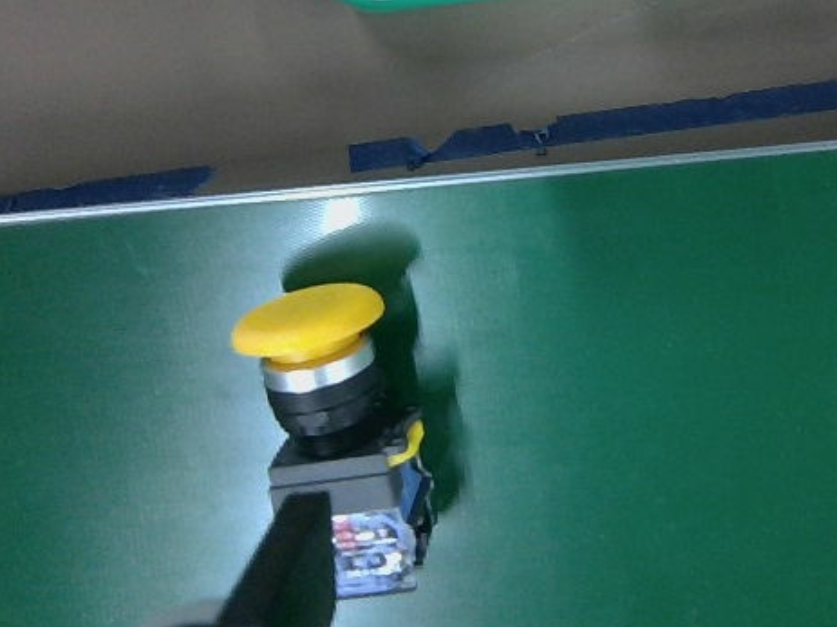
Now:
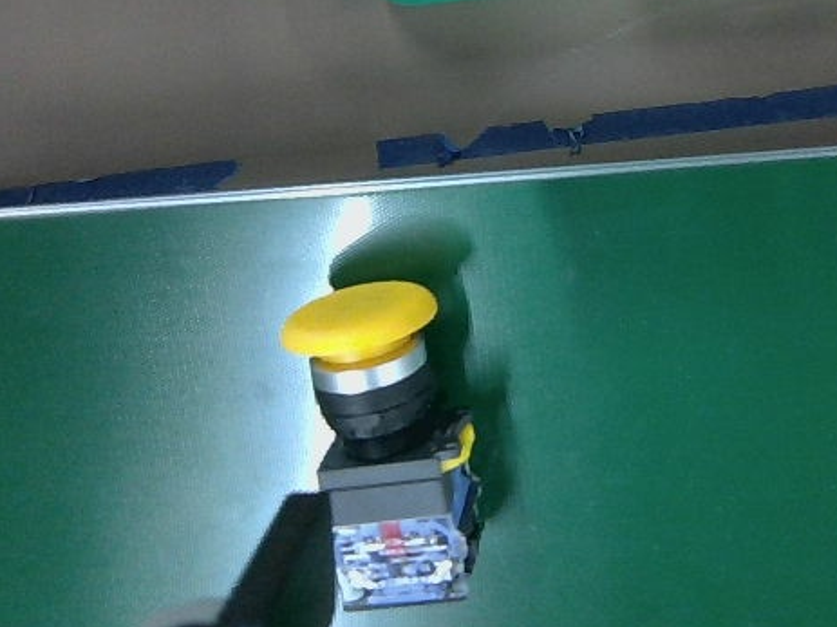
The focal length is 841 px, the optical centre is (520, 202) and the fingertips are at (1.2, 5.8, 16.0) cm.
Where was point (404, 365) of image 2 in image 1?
[351, 364]
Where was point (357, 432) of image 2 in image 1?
[306, 430]
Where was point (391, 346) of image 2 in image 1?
[337, 345]
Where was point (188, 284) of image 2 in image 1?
[145, 289]
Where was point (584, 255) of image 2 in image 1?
[535, 254]
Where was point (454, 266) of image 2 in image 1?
[402, 267]
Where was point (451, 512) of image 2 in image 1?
[399, 506]
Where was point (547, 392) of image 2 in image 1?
[498, 389]
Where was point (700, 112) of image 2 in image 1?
[662, 113]
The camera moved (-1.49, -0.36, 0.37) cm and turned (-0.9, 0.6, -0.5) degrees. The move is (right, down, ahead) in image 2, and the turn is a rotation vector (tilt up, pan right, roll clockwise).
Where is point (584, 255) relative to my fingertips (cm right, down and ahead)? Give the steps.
In image 1: (535, 254)
Lens distortion: small
Corrected for the turn = (535, 254) rotated by (0.9, -0.6, 0.5) degrees = (526, 241)
Parallax in x = 526 − 584 = -58 px
Pixels from centre = 526 − 520 = 6 px
Depth = (focal length × move right − pixels from centre × move ahead) / parallax = (841 × (-1.49) − 6 × 0.37) / (-58) = (-1253.09 − 2.22) / (-58) = -1255.31 / (-58) = 21.6 cm
Right of the camera = (x − centre x) × depth / focal length = (584 − 520) × 21.6 / 841 = 1.6 cm
Down from the camera = (y − centre y) × depth / focal length = (255 − 202) × 21.6 / 841 = 1.4 cm
From the fingertips = (right, down, depth) − fingertips = (1.6, 1.4, 21.6) − (1.2, 5.8, 16.0) = (0.4, -4.4, 5.6) cm
Between the fingers? no
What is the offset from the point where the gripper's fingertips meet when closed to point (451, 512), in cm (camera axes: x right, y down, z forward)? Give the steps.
In image 1: (399, 506)
Lens distortion: small
Corrected for the turn = (399, 506) rotated by (0.9, -0.6, 0.5) degrees = (388, 491)
Parallax in x = 388 − 451 = -63 px
Pixels from centre = 388 − 520 = -132 px
Depth = (focal length × move right − pixels from centre × move ahead) / parallax = (841 × (-1.49) − (-132) × 0.37) / (-63) = (-1253.09 − (-48.84)) / (-63) = -1204.25 / (-63) = 19.1 cm
Right of the camera = (x − centre x) × depth / focal length = (451 − 520) × 19.1 / 841 = -1.6 cm
Down from the camera = (y − centre y) × depth / focal length = (512 − 202) × 19.1 / 841 = 7.0 cm
From the fingertips = (right, down, depth) − fingertips = (-1.6, 7.0, 19.1) − (1.2, 5.8, 16.0) = (-2.8, 1.2, 3.1) cm
Between the fingers? no
